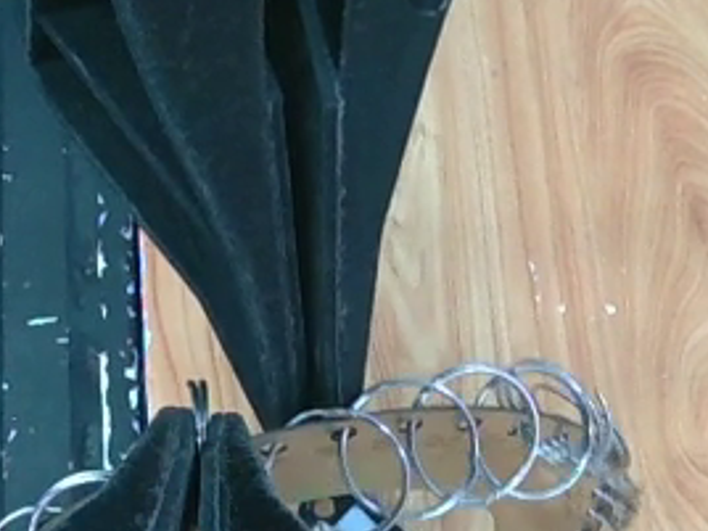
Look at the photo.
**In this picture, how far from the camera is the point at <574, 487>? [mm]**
185 mm

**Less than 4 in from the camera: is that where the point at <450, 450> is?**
No

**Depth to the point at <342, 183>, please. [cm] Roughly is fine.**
14 cm

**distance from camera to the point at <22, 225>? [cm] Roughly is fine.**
31 cm

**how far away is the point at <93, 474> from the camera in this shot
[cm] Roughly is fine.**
29 cm

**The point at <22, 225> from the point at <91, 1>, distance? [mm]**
167 mm

